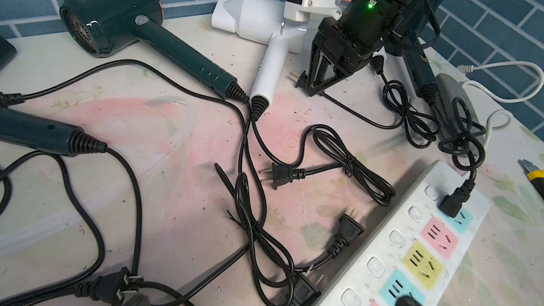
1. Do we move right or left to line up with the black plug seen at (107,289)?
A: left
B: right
A
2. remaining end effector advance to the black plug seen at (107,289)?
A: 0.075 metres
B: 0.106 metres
A
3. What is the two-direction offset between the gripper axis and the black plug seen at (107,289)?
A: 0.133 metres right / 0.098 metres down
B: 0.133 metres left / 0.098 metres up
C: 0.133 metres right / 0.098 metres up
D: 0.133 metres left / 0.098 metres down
D
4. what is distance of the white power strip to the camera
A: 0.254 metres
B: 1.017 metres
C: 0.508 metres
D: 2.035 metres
A
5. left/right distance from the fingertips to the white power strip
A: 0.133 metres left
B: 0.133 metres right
B
